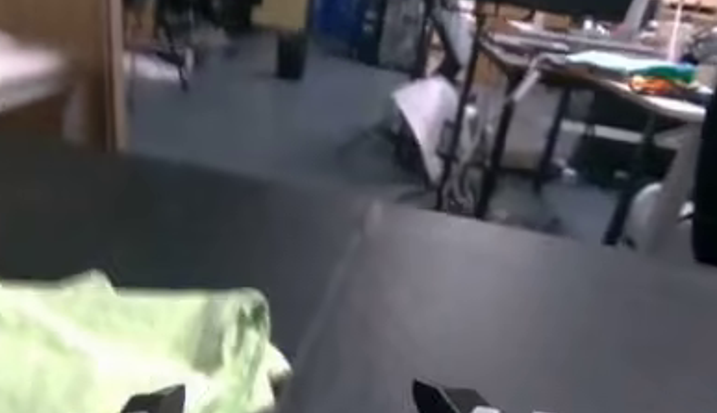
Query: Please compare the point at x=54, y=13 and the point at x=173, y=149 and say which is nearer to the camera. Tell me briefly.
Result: Closer: the point at x=54, y=13
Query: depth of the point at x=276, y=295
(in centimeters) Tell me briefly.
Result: 39.2 centimeters or so.
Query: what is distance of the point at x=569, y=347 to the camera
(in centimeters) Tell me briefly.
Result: Approximately 42.1 centimeters.
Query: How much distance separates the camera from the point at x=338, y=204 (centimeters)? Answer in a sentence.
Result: That's 53.9 centimeters.
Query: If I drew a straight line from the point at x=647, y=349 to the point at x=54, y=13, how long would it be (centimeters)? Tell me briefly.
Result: Straight line: 142.9 centimeters.
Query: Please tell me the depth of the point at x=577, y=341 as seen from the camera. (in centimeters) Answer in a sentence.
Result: Its depth is about 43.1 centimeters.
